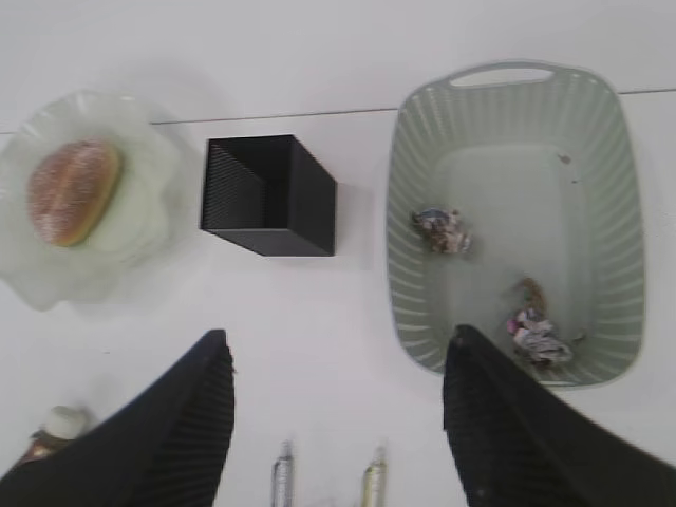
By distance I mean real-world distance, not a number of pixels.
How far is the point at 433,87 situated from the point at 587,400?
25.3 centimetres

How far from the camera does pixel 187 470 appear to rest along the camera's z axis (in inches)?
3.47

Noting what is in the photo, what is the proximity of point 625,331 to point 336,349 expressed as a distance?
0.219 meters

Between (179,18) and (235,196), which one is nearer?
(235,196)

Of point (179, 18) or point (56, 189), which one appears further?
point (179, 18)

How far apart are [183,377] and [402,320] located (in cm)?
27.5

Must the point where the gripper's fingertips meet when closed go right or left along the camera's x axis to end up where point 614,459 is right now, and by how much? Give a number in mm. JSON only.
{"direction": "right", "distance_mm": 37}

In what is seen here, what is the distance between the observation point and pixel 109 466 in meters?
0.068

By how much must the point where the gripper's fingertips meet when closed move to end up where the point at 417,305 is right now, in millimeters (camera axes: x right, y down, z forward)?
(61, 30, 275)

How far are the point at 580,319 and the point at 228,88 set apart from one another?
1.277ft

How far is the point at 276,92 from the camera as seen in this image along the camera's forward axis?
20.24 inches

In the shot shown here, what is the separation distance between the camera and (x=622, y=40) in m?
0.428

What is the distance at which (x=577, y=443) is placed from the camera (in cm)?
7.3

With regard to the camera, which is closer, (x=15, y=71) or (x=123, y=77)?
(x=123, y=77)

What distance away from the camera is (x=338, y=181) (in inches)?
18.74

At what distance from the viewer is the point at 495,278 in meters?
0.415

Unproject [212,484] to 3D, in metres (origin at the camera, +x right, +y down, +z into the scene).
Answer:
(-0.025, 0.050, 0.103)

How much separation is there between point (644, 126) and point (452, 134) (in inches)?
5.77

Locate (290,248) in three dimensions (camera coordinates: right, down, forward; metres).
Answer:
(-0.041, 0.013, 0.433)

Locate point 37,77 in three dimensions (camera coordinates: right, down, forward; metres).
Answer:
(-0.355, -0.183, 0.613)

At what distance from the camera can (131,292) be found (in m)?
0.515

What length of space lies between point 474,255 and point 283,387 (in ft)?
0.649

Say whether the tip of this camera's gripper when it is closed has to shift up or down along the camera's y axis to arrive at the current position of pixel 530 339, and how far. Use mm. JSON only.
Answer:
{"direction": "down", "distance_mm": 53}

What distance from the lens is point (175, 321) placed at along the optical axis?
19.44 inches

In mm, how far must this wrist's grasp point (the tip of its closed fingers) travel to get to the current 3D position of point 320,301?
337

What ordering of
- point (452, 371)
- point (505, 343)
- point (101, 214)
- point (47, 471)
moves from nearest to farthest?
point (47, 471), point (452, 371), point (505, 343), point (101, 214)

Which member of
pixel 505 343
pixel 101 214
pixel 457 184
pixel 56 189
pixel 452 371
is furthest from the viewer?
pixel 101 214
